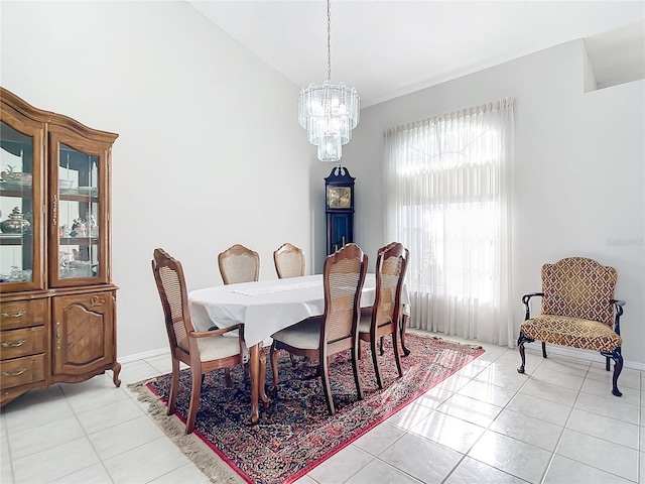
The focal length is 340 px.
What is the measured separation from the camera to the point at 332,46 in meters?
3.85

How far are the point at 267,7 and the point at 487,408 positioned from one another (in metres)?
3.99

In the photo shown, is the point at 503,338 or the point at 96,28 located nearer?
the point at 96,28

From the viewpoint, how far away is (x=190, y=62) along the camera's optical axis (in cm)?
370

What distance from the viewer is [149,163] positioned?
11.2 ft

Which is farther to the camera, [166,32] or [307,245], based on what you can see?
[307,245]

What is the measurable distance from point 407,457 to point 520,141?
3304 millimetres

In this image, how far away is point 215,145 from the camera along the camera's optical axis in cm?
393

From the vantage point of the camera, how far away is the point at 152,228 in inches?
135

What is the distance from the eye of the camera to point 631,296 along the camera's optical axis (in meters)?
3.05

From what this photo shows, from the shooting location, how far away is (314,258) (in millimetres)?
5090

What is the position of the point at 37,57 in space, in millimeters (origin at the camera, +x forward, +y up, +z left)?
(2789, 1495, 2314)

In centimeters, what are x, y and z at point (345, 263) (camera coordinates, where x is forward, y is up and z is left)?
(226, -14, -15)

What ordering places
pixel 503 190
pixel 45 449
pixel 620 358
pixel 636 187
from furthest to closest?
pixel 503 190 → pixel 636 187 → pixel 620 358 → pixel 45 449

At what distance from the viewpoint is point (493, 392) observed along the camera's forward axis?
2590 millimetres

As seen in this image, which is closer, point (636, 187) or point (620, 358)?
point (620, 358)

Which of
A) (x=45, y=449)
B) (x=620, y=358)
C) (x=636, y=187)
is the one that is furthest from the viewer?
(x=636, y=187)

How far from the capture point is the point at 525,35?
334 centimetres

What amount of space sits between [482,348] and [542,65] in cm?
298

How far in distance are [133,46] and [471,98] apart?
362 centimetres

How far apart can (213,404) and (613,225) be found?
12.2 ft

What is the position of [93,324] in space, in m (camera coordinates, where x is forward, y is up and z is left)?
(2.65, -0.64, 1.77)

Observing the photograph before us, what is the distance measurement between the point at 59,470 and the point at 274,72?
4.47 meters
